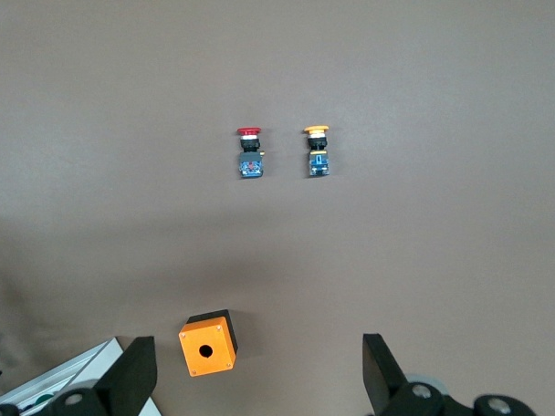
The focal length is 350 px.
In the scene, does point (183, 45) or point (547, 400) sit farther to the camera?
point (547, 400)

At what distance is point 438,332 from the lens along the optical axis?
0.608 metres

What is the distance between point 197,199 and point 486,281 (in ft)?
1.674

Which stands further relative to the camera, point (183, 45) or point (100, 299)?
point (100, 299)

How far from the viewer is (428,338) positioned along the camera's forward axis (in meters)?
0.611

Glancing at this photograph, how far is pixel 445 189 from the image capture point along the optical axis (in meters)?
0.576

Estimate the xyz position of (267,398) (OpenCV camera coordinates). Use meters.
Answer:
(-0.019, 0.348, 0.638)

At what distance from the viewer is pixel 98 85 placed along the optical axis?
0.576 metres

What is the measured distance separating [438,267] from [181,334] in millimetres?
442

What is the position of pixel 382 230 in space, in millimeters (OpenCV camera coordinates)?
(177, 38, 589)

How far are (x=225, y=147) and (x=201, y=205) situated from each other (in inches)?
4.17

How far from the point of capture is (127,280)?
0.618m

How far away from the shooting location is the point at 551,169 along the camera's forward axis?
0.564m

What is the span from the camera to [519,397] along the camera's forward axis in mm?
617

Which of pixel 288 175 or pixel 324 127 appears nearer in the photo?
pixel 324 127

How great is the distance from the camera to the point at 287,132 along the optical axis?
0.574m

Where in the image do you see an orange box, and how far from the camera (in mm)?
(207, 343), 567 mm

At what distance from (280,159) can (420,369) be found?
0.446 meters
